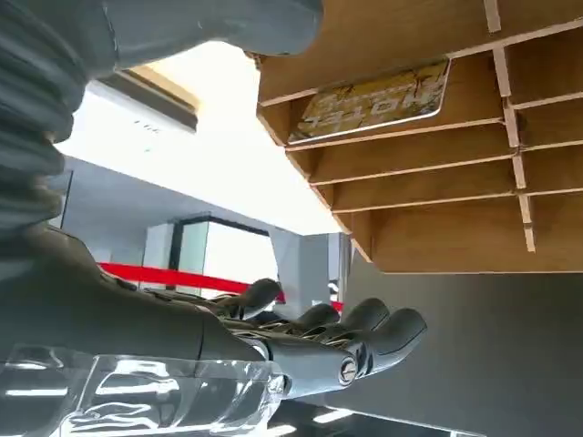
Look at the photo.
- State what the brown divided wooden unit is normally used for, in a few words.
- Storing and sorting items
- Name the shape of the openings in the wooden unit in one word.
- Rectangular
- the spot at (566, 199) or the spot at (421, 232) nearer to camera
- The spot at (566, 199).
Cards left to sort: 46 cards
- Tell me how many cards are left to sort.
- There are 46 cards left to sort.
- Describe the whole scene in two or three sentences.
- A grey robotic hand with jointed fingers reaches in from the left, with clear plastic below it. At the upper right is a brown wooden unit split into compartments, with a yellowish-brown printed card on it. Behind them are a bright white surface, a red stripe and grey walls.
